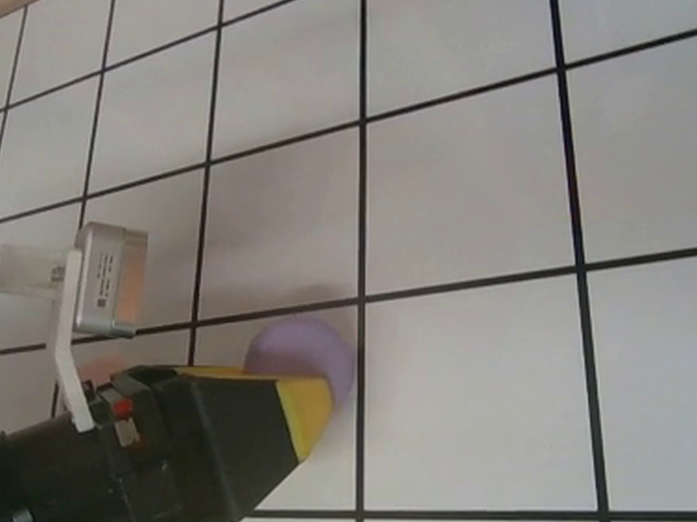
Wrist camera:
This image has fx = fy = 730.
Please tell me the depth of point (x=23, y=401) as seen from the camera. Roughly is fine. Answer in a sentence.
I'd say 43 centimeters.

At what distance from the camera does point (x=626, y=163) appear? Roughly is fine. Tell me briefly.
Somewhere near 32 centimeters.

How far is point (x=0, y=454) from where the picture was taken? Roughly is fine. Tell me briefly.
24 centimeters or so.

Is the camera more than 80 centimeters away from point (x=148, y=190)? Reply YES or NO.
NO.

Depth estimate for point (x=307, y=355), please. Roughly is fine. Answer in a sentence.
That's 34 centimeters.

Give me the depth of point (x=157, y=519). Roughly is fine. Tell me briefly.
About 24 centimeters.

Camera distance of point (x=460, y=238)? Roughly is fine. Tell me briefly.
About 34 centimeters from the camera.

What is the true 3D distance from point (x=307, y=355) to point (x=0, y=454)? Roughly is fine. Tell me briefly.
Best guess: 15 centimeters.

